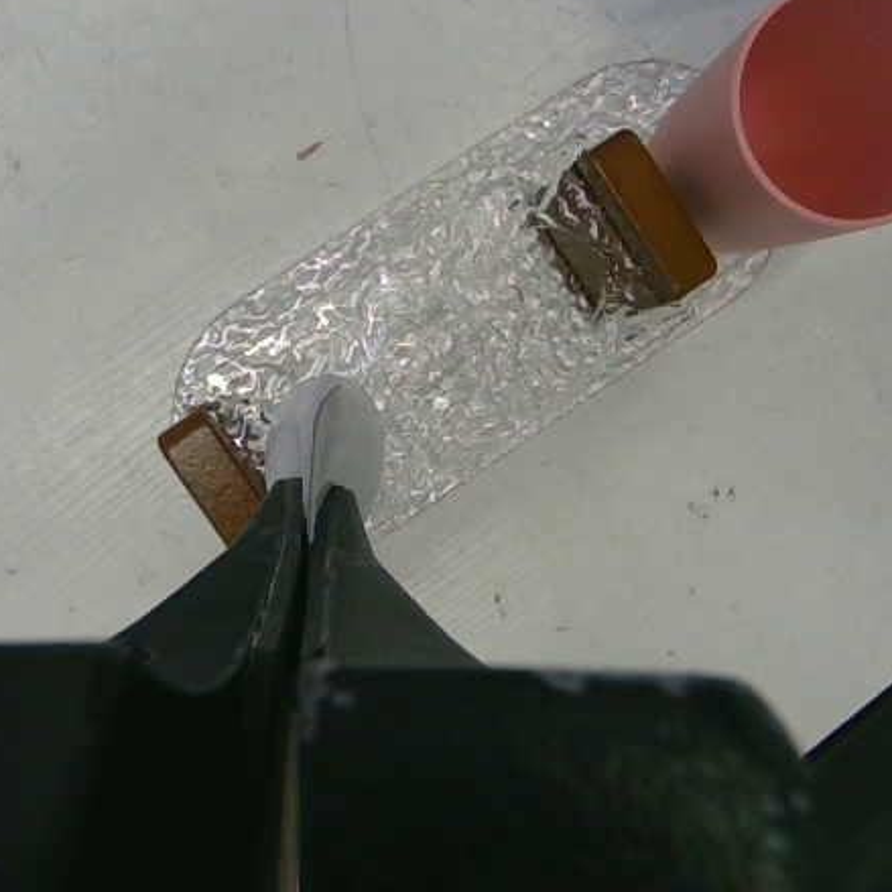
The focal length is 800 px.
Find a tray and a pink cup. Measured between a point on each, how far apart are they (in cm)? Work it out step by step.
Tray: at (448, 305), depth ≈ 34.4 cm
Pink cup: at (834, 100), depth ≈ 28.8 cm
Difference in the image plane ≈ 15.0 cm
Depth difference = 34.4 - 28.8 = 5.6 cm
Distance = √(difference in the image plane² + depth difference²) = √(15.0² + 5.6²) = 16.0 cm
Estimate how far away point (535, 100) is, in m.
0.349
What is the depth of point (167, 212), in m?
0.340
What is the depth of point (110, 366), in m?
0.338
